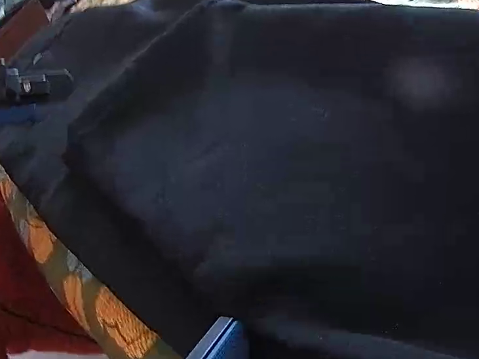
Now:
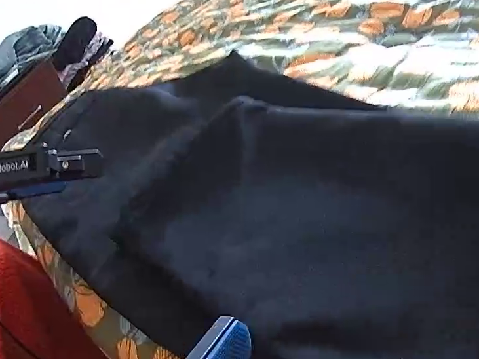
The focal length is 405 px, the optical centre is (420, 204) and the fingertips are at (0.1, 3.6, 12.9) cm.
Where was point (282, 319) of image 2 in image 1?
[244, 261]
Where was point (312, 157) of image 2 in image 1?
[293, 54]
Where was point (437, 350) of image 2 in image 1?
[434, 309]
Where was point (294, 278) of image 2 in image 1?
[263, 207]
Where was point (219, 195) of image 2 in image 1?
[182, 107]
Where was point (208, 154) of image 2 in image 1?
[172, 58]
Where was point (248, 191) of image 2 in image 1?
[217, 101]
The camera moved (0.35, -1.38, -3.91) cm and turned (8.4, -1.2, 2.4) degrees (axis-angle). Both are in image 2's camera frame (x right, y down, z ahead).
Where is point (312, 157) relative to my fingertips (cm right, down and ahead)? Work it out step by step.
Match in image 1: (293, 54)
Lens distortion: too large to triangulate
Estimated depth ≈ 21.2 cm
Right of the camera ≈ -5.8 cm
Down from the camera ≈ -2.5 cm
Offset = (right, down, depth) - fingertips = (-5.8, -2.5, 21.2) - (0.1, 3.6, 12.9) = (-5.9, -6.1, 8.3) cm
Between the fingers? no
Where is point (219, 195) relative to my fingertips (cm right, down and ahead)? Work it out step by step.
Match in image 1: (182, 107)
Lens distortion: too large to triangulate
Estimated depth ≈ 20.6 cm
Right of the camera ≈ -11.2 cm
Down from the camera ≈ -0.5 cm
Offset = (right, down, depth) - fingertips = (-11.2, -0.5, 20.6) - (0.1, 3.6, 12.9) = (-11.3, -4.1, 7.7) cm
Between the fingers? no
